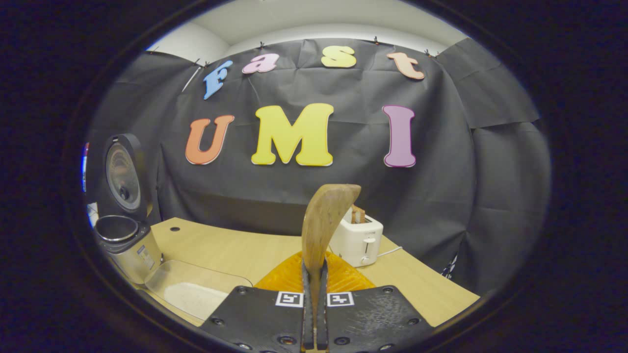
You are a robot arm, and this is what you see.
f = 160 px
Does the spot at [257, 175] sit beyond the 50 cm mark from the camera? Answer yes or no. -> yes
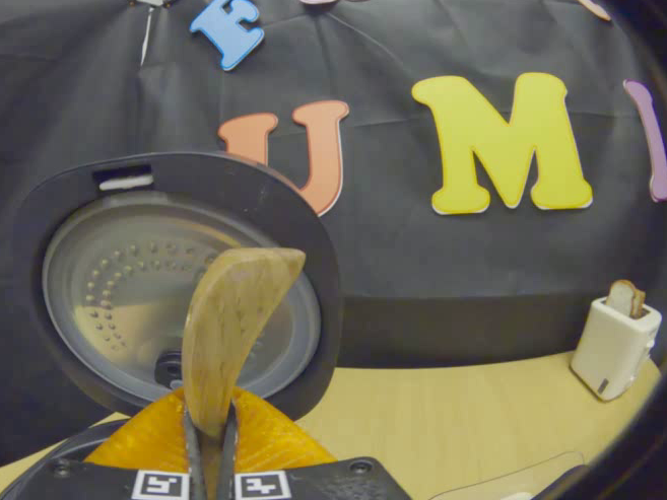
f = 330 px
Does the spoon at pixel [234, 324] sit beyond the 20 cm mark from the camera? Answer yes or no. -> no
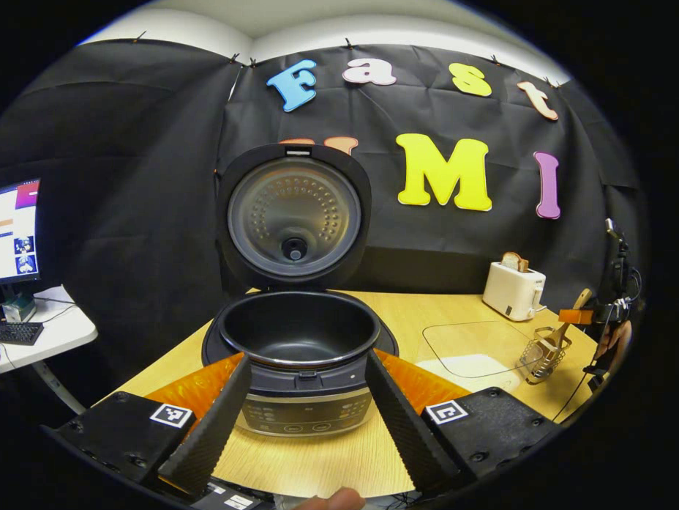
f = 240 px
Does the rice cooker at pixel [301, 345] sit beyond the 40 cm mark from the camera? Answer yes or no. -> no
